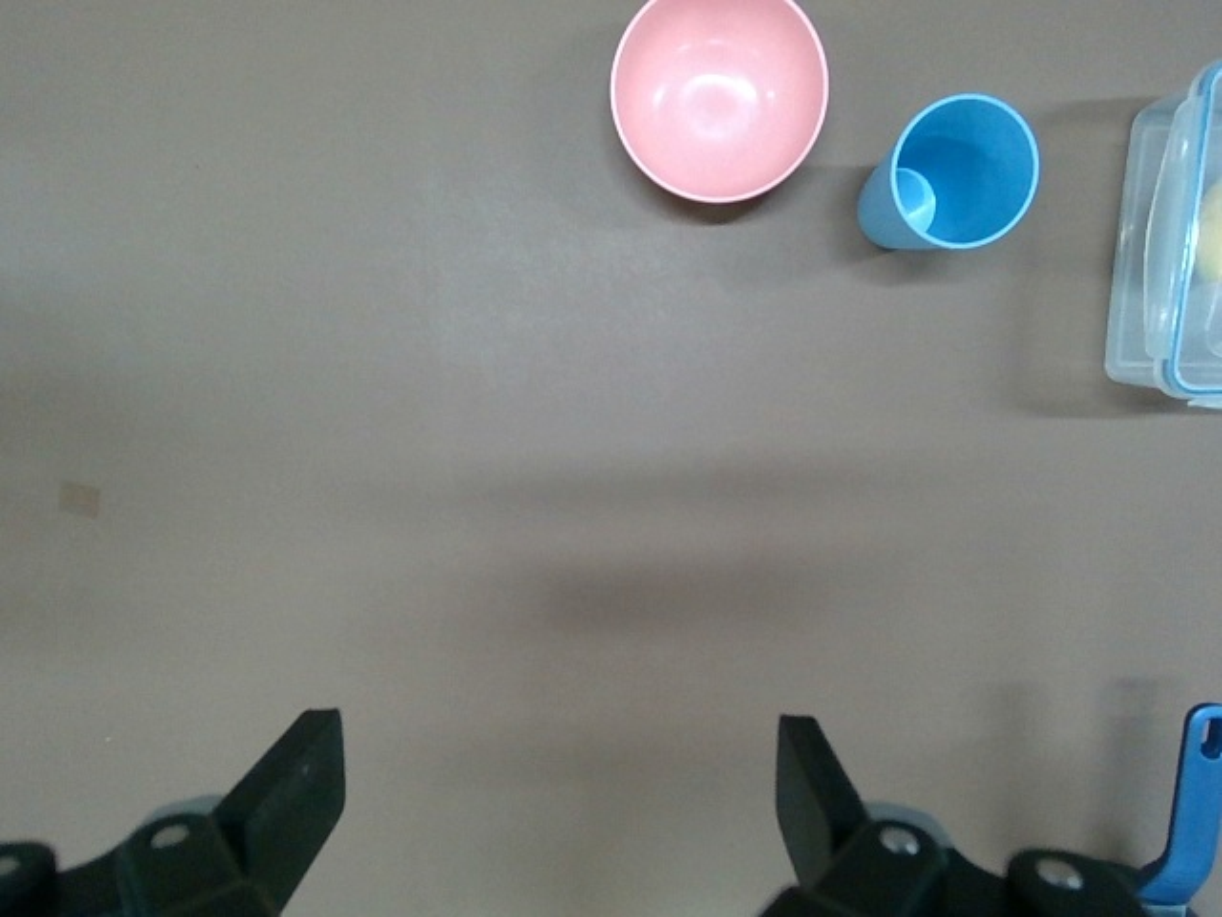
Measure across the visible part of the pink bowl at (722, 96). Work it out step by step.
Physical size: about 13.6 cm
Opposite edges: (610, 102), (827, 102)
Size in the image = 827 - 610 = 217 px
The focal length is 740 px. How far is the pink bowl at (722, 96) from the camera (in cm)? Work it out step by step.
Depth = focal length * physical size / size in the image = 740 * 13.6 / 217 = 46.4 cm
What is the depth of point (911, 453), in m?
0.540
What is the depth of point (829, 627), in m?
0.559
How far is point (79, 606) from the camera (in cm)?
56.4
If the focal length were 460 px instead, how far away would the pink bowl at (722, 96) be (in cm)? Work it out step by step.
Depth = focal length * physical size / size in the image = 460 * 13.6 / 217 = 28.8 cm
